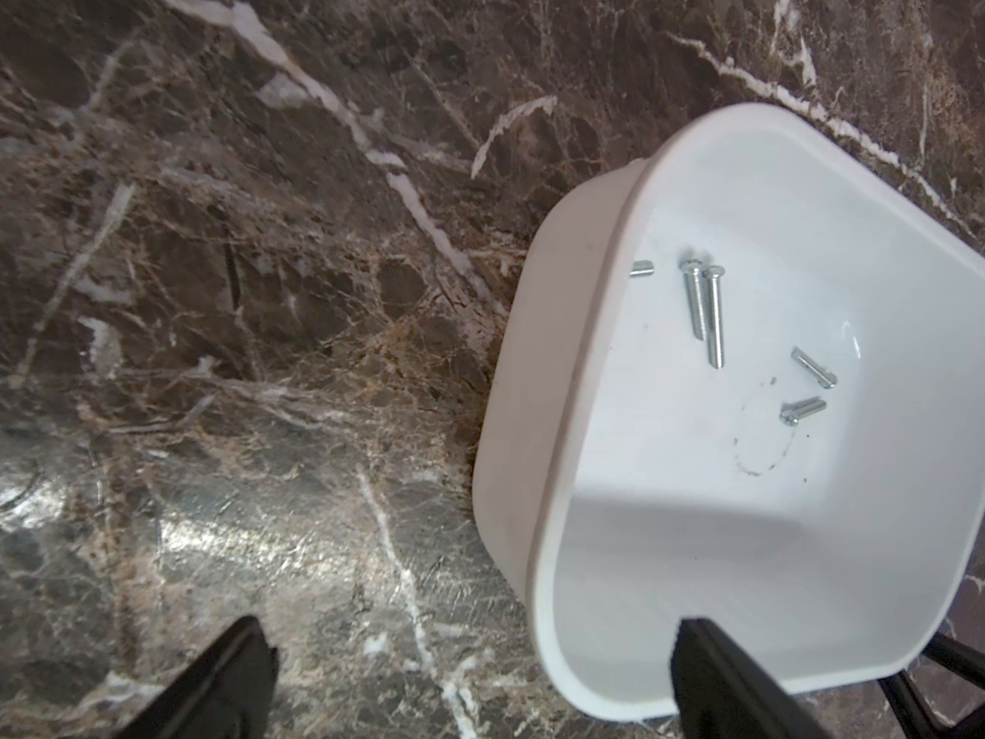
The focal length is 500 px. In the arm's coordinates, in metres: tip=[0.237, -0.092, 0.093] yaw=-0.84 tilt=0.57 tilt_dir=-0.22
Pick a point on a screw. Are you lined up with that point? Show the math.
Screw: pixel (692, 268)
Where the gripper would land: (361, 487)
Gap right in the picture: about 0.136 m
Gap up in the picture: about 0.068 m
Picture right, in the arm's axes = (cos(yaw), sin(yaw)) = (cos(-0.84), sin(-0.84)) = (0.667, -0.745)
Picture up, in the arm's axes = (-sin(yaw), cos(yaw)) = (0.745, 0.667)
Move = gap right * picture right + gap up * picture up = 0.136 * (0.667, -0.745) + 0.068 * (0.745, 0.667) = (0.141, -0.056) m
Goal = tip + move = (0.237, -0.092) + (0.141, -0.056) = (0.378, -0.148) m
Length of the move = sqrt(0.141^2 + (-0.056)^2) = 0.152 m
Lined up (within 0.02 m)? 0.152 >= 0.02, so no
